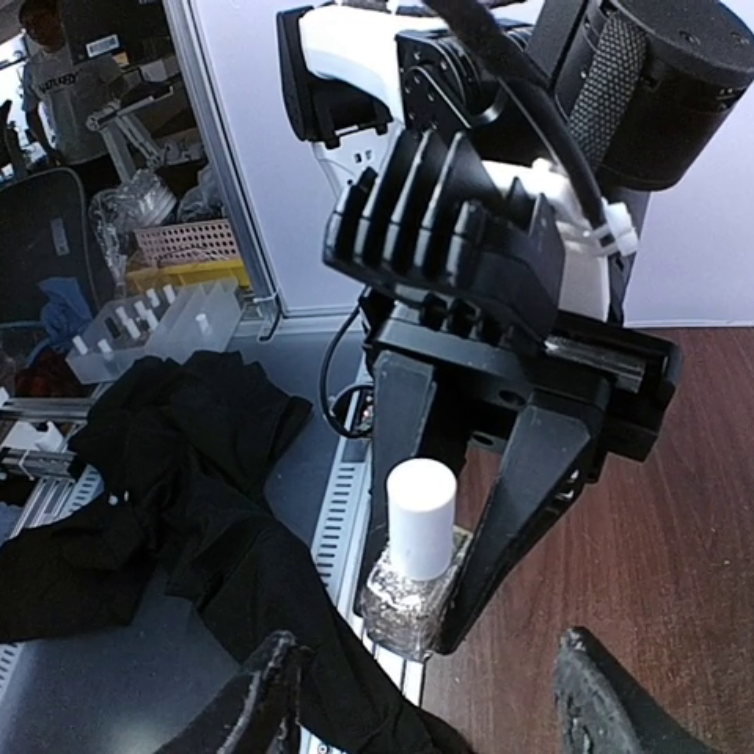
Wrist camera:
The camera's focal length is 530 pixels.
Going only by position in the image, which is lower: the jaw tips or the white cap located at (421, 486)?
The jaw tips.
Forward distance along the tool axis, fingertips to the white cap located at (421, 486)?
3 cm.
